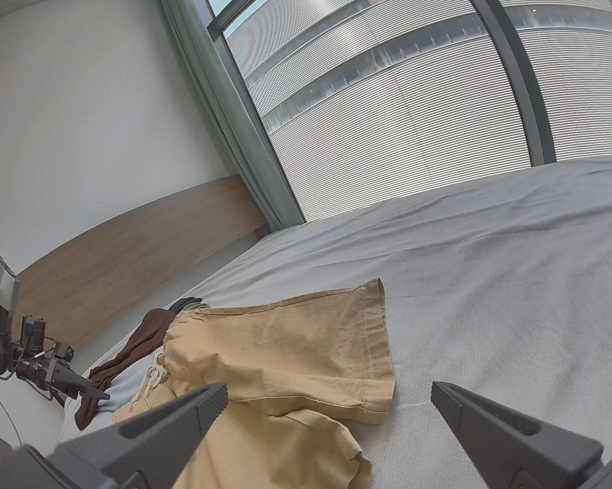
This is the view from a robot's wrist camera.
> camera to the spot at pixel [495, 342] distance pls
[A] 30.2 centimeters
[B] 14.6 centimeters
[B]
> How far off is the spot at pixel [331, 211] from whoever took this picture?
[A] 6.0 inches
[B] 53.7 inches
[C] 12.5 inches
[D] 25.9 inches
[B]
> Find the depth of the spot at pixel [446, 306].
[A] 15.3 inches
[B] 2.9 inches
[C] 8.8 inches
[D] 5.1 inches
[C]
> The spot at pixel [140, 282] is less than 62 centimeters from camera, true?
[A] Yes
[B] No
[B]
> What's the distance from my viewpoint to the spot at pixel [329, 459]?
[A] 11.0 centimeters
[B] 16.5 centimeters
[A]
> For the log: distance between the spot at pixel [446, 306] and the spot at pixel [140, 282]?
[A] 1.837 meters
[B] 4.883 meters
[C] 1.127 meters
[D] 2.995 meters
[C]
